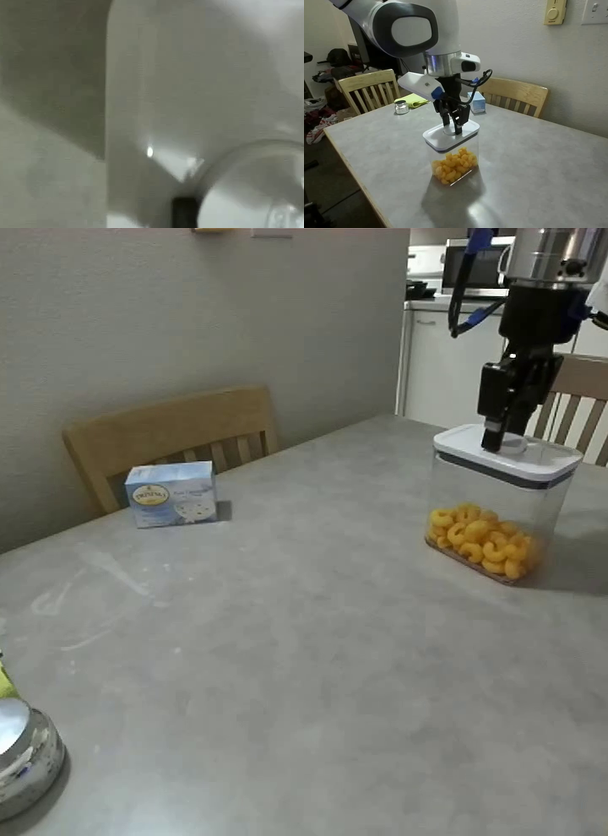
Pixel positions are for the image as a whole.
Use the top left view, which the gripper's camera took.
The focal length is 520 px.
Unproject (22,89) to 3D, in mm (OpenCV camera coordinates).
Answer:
(-79, -15, 327)

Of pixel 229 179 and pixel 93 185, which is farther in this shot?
pixel 93 185

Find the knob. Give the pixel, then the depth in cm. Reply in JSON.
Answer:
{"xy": [276, 218], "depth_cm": 15.7}

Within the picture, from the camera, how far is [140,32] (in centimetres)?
15.8

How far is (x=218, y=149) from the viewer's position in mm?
163

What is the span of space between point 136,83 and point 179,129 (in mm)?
20

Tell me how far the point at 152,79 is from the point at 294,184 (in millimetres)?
54

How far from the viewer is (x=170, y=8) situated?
0.16m

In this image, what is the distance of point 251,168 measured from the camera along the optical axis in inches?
6.09

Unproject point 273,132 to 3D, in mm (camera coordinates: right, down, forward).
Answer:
(39, 6, 162)

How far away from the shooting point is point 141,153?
164 mm

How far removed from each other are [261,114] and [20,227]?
0.25 metres

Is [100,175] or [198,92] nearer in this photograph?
[198,92]

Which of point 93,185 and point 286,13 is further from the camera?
point 93,185

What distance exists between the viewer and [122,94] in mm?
162

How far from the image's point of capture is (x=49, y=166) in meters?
0.34

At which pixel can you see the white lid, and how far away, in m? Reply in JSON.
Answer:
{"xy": [289, 70], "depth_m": 0.159}

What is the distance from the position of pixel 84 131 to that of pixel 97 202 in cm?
5.2

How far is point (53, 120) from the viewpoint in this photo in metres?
0.33
